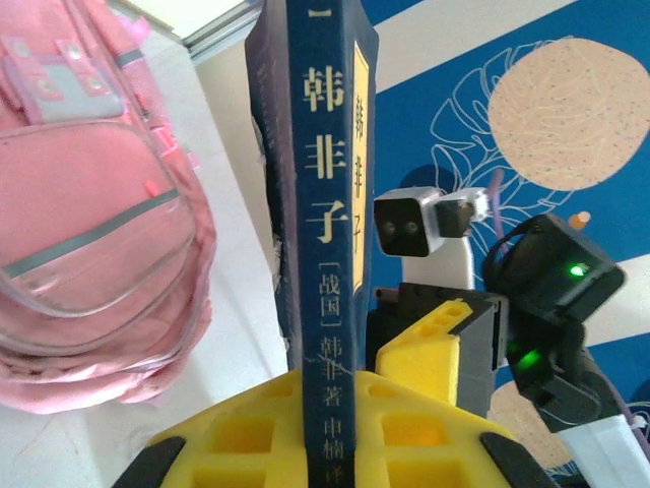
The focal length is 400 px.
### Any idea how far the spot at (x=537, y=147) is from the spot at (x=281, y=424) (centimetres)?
70.9 centimeters

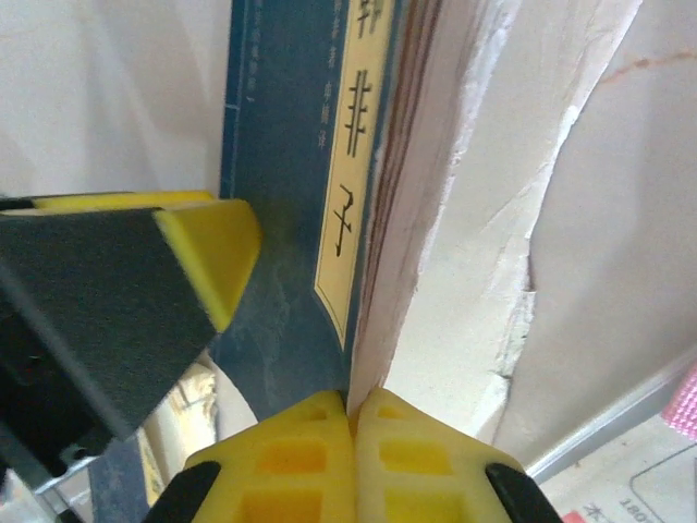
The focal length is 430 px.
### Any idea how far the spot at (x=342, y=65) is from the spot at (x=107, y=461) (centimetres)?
30.0 centimeters

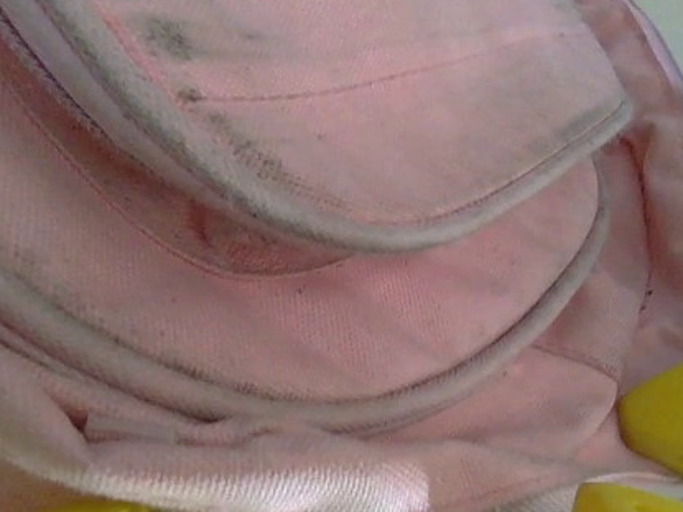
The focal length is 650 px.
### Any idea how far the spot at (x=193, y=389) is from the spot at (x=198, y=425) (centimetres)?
0.5 centimeters

